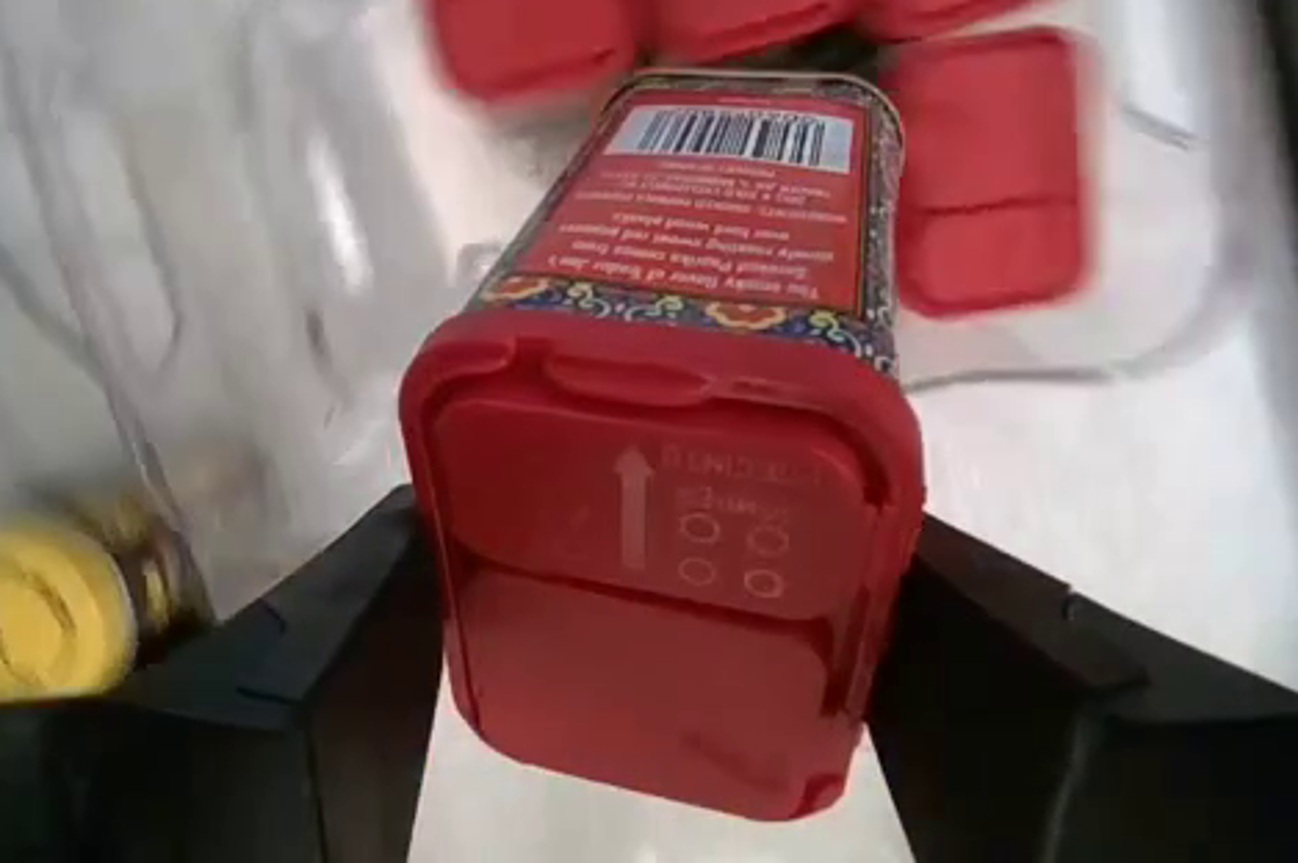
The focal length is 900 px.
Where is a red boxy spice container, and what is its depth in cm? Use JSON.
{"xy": [665, 435], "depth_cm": 7.8}
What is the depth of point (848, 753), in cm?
9.6
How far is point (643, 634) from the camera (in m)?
0.093
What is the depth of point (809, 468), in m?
0.076
